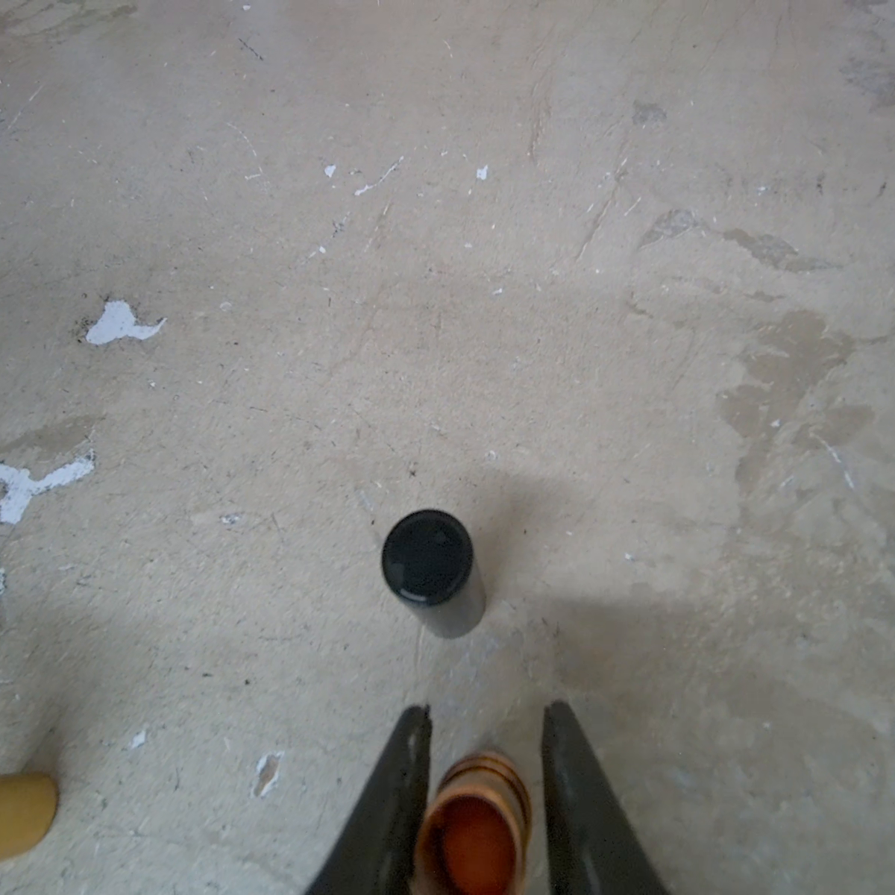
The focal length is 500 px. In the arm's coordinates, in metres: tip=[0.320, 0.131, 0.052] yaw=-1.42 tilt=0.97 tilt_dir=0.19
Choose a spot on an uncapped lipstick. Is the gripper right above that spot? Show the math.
Uncapped lipstick: pixel (474, 828)
Going straight down, the gripper lands at: (493, 736)
Error right in the image ≈ -0.001 m
Error up in the image ≈ -0.013 m
Image right, in the arm's axes = (cos(yaw), sin(yaw)) = (cos(-1.42), sin(-1.42)) = (0.150, -0.989)
Image up, in the arm's axes = (-sin(yaw), cos(yaw)) = (0.989, 0.150)
Move = error right × image right + error up × image up = -0.001 × (0.150, -0.989) + (-0.013) × (0.989, 0.150) = (-0.013, -0.001) m
Goal = tip + move = (0.320, 0.131) + (-0.013, -0.001) = (0.307, 0.130) m
Distance to move = √((-0.013)² + (-0.001)²) = 0.013 m
Lined up (within 0.02 m)? 0.013 < 0.02, so yes
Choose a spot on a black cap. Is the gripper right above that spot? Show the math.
Black cap: pixel (433, 570)
Going straight down, the gripper lands at: (493, 736)
Error right in the image ≈ -0.010 m
Error up in the image ≈ 0.028 m
Image right, in the arm's axes = (cos(yaw), sin(yaw)) = (cos(-1.42), sin(-1.42)) = (0.150, -0.989)
Image up, in the arm's axes = (-sin(yaw), cos(yaw)) = (0.989, 0.150)
Move = error right × image right + error up × image up = -0.010 × (0.150, -0.989) + 0.028 × (0.989, 0.150) = (0.026, 0.014) m
Goal = tip + move = (0.320, 0.131) + (0.026, 0.014) = (0.346, 0.145) m
Distance to move = √(0.026² + 0.014²) = 0.030 m
Lined up (within 0.02 m)? 0.030 ≥ 0.02, so no
